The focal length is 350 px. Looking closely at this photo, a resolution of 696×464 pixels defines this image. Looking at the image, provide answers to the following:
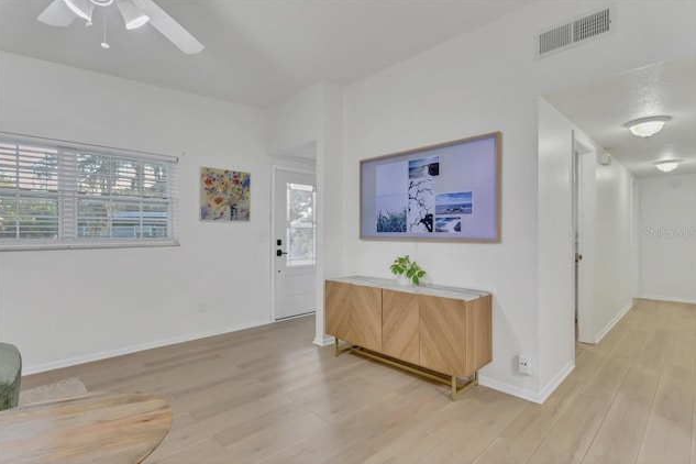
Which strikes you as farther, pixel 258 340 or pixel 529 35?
pixel 258 340

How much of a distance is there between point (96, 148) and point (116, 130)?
0.88 feet

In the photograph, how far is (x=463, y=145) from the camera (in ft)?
9.29

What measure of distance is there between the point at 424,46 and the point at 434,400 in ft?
9.29

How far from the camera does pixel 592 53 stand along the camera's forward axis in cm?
220

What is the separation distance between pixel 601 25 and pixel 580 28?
0.40 feet

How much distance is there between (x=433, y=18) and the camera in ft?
8.55

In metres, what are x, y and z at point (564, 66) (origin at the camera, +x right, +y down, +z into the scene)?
(1.43, -1.09, 2.32)

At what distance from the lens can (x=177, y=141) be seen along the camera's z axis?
12.7 ft

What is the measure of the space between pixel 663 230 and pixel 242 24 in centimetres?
475

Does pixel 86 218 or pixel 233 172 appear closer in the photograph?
pixel 86 218

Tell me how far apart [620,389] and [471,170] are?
1.98 metres

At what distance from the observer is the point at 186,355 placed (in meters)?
3.44

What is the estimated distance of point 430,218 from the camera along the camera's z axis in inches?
120

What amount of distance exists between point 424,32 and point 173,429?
3.32 meters

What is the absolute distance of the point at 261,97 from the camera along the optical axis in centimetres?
413

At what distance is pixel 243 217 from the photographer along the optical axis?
436cm

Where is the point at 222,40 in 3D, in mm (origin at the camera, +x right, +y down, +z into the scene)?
(-1023, -1565, 2872)

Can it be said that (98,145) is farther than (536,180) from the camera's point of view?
Yes

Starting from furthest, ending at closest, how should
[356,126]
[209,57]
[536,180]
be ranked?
[356,126] → [209,57] → [536,180]

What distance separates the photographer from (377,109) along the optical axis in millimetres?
3539

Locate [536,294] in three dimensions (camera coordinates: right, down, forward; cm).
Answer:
(130, 43, 244)

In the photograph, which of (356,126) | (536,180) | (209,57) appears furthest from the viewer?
(356,126)
